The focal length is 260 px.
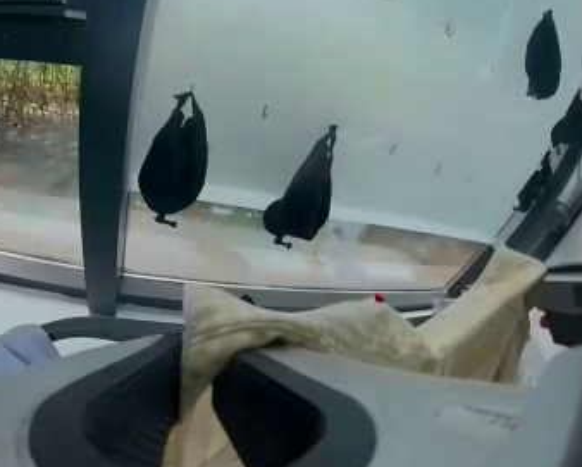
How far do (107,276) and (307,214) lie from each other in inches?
18.80

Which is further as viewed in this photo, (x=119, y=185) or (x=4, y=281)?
(x=4, y=281)

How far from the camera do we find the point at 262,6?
33.8cm

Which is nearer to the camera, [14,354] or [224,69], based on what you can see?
[14,354]

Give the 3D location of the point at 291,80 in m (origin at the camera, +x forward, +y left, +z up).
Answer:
(0.442, -0.015, 0.279)

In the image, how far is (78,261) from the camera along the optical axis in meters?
0.568

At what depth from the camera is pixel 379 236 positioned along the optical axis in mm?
942

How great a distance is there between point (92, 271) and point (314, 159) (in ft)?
1.802

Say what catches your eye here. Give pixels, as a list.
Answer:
- cloth (207,433)

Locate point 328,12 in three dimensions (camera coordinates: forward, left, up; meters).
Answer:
(0.380, -0.091, 0.375)

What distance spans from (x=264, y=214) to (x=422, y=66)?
49.4 centimetres

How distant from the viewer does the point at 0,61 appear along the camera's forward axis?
184mm

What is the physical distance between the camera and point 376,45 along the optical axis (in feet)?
1.476

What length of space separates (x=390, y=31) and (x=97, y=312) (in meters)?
0.953

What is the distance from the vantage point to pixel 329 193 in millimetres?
616

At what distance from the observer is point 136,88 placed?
302 millimetres

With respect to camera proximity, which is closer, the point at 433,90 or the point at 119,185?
the point at 119,185

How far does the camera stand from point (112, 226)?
408 mm
